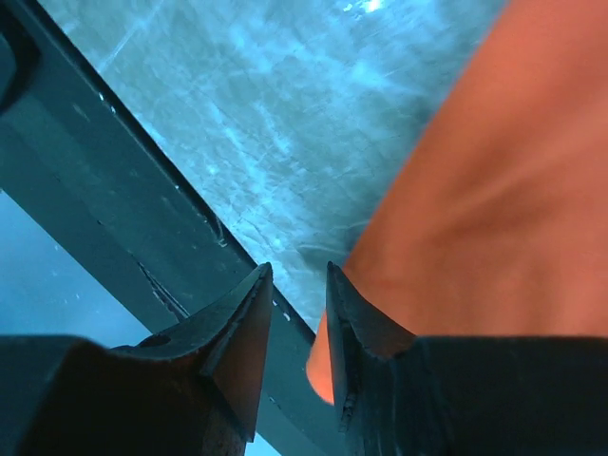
[request] left or right to line up w/ the smooth orange cloth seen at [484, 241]? Reply in plain English.
[reply] Aligning the TCP with the smooth orange cloth requires a shift to the right.
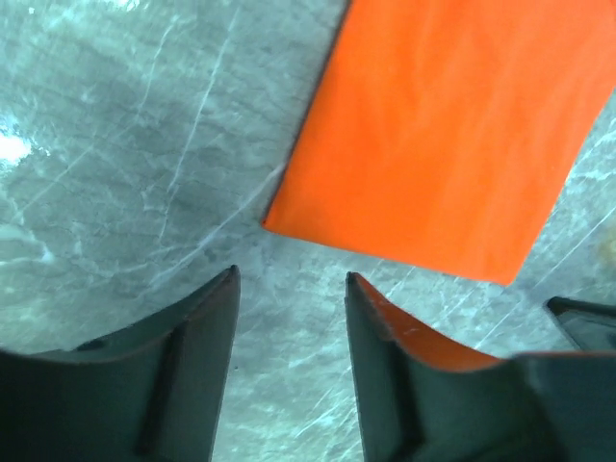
[request] left or right to line up w/ the smooth orange cloth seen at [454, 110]? Reply in plain English.
[reply] Aligning the TCP with the smooth orange cloth requires a shift to the right.
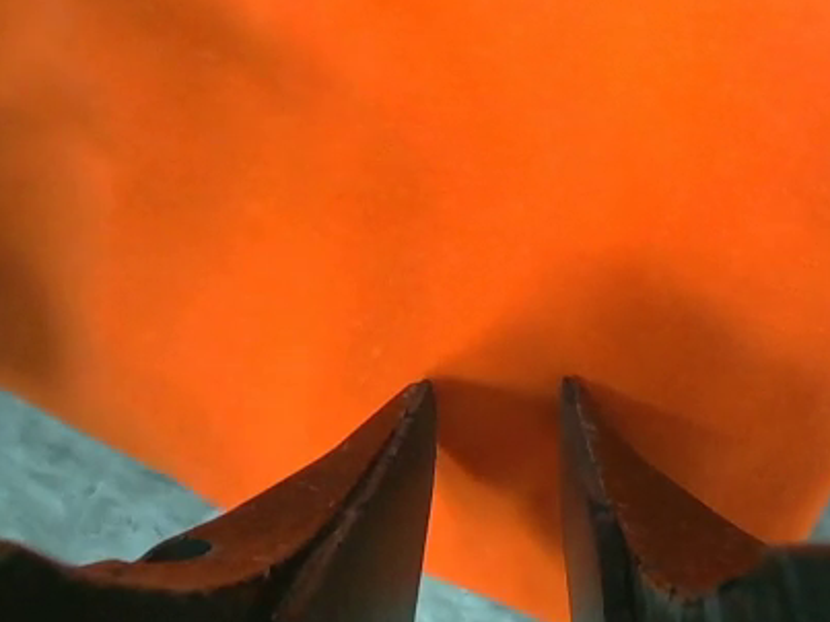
[request] left or right to line up w/ the smooth orange cloth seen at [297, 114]? Reply in plain English.
[reply] Aligning the TCP with the smooth orange cloth requires a shift to the left.
